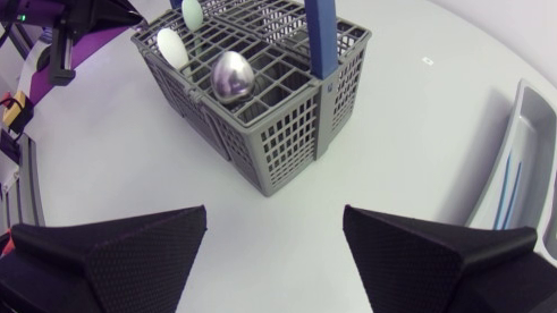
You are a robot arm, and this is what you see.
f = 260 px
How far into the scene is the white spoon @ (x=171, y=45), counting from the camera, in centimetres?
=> 17.6 cm
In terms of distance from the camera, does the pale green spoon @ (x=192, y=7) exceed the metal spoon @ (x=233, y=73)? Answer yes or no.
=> yes
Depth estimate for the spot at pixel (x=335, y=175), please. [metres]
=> 0.263 m
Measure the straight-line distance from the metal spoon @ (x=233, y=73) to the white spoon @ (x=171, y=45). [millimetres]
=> 70 mm
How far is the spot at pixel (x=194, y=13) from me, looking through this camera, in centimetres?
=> 21.0 cm
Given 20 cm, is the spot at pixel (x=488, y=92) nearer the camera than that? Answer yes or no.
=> no
